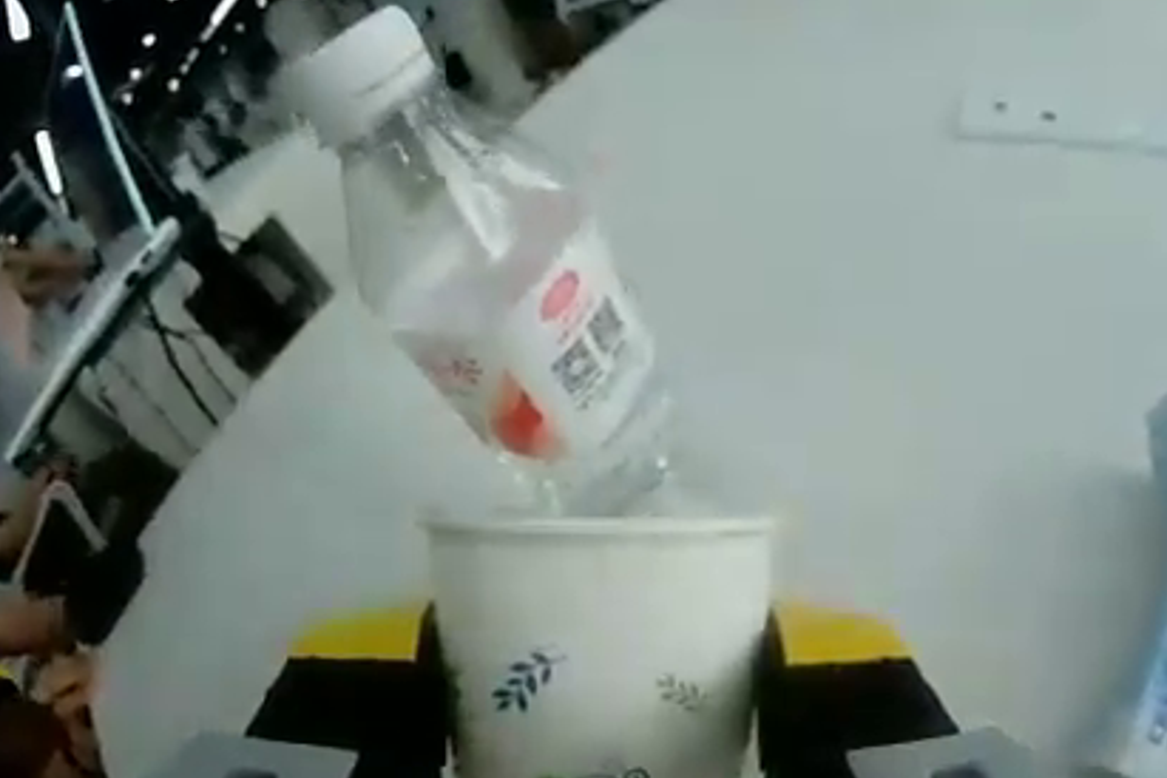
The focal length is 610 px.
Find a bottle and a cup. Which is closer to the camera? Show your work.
Bottle: pixel (498, 316), depth ~ 13.2 cm
Cup: pixel (597, 742), depth ~ 7.7 cm
Compare the depths: 7.7 < 13.2
Closer: cup
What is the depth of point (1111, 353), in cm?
15.9
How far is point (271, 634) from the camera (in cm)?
24.1
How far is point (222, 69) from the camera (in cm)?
368.3
